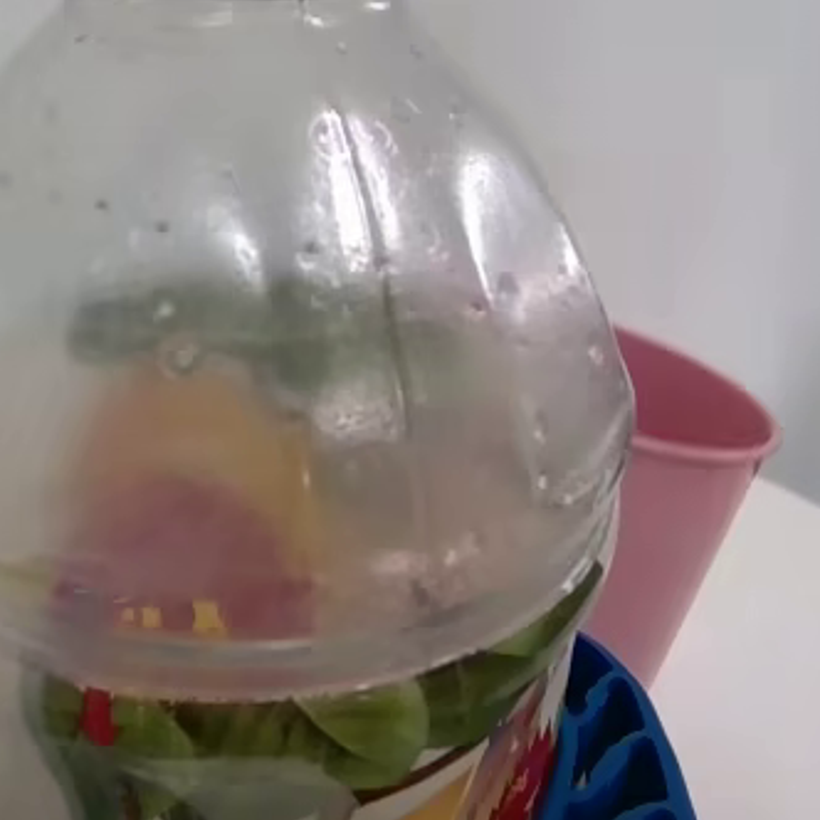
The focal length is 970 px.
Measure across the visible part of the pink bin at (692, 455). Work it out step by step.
Physical span ≈ 13.8 cm
Edges: (670, 646), (701, 363)
Apparent span = √((701 − 670)² + (646 − 363)²) = 285 px
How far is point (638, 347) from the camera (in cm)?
50.7
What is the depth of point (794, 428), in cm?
99.0
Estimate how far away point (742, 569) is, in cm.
78.1
